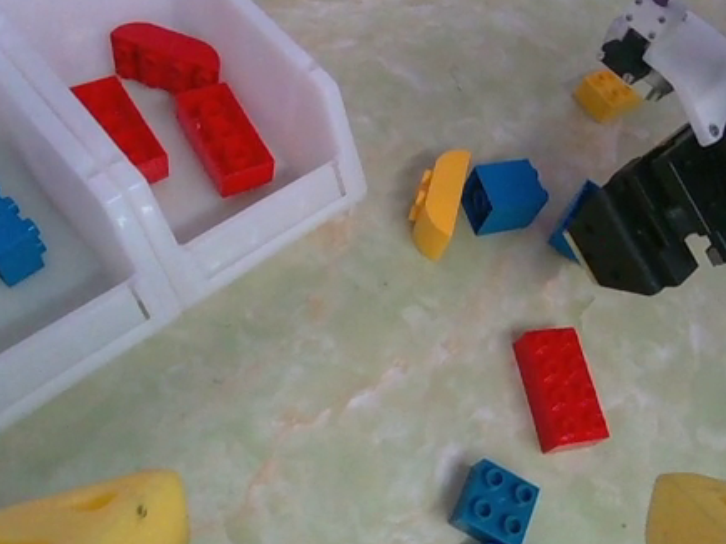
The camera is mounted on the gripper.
(1) ok so the spot at pixel (685, 424) and the spot at pixel (518, 498), which one is further away from the camera in this shot
Solution: spot at pixel (685, 424)
(2) Need depth of the tray at (329, 176) from the camera. Report lengths in inches.
Solution: 13.9
(3) What's the distance between the table at (376, 392) and the tray at (329, 176)? Report lengths in inches.
Solution: 4.6
